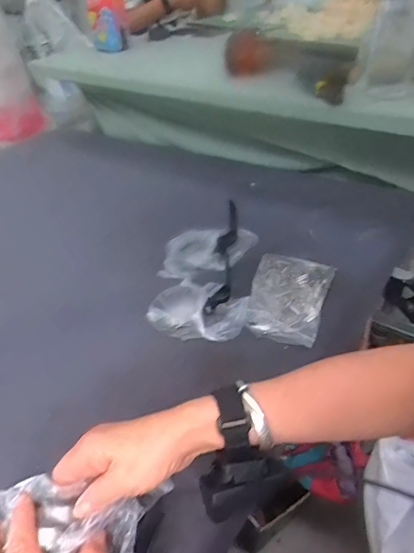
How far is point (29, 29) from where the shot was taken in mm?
2193

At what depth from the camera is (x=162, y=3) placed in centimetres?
138.9

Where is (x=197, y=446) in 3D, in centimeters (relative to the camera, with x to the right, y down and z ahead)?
(-0.7, 13.3, 34.2)

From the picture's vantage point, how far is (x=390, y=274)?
39.83 inches

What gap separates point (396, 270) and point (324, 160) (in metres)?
0.33

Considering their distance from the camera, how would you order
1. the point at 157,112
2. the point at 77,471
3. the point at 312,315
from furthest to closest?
1. the point at 157,112
2. the point at 312,315
3. the point at 77,471

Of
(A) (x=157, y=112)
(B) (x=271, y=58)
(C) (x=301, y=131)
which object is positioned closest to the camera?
(B) (x=271, y=58)

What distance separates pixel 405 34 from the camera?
23.73 inches

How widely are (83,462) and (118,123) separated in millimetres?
975

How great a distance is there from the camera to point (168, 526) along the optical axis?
37.2 centimetres

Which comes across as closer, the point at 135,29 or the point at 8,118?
the point at 135,29

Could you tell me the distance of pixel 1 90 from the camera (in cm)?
207.8

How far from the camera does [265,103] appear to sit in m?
0.78

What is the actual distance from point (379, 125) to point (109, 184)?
1.785ft

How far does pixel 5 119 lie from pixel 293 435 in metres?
2.27

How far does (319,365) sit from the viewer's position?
372mm

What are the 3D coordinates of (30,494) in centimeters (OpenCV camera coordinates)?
(-13.5, 16.8, 33.5)

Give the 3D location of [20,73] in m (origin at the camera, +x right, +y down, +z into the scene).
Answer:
(-0.887, -0.965, 2.069)

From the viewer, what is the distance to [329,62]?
0.62m

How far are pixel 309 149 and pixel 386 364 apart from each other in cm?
58.1

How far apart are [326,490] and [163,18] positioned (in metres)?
1.44

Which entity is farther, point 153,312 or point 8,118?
point 8,118

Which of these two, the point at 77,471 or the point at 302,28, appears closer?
the point at 77,471
